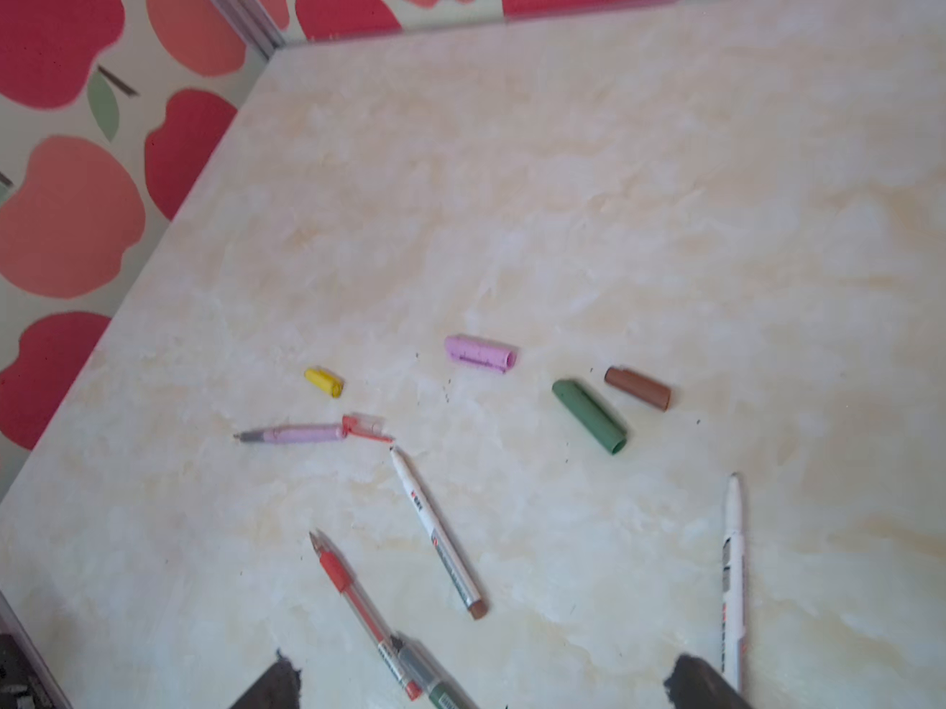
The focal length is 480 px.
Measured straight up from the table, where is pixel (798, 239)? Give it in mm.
approx. 0 mm
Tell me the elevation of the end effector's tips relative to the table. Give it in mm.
approx. 192 mm
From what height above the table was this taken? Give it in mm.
approx. 289 mm
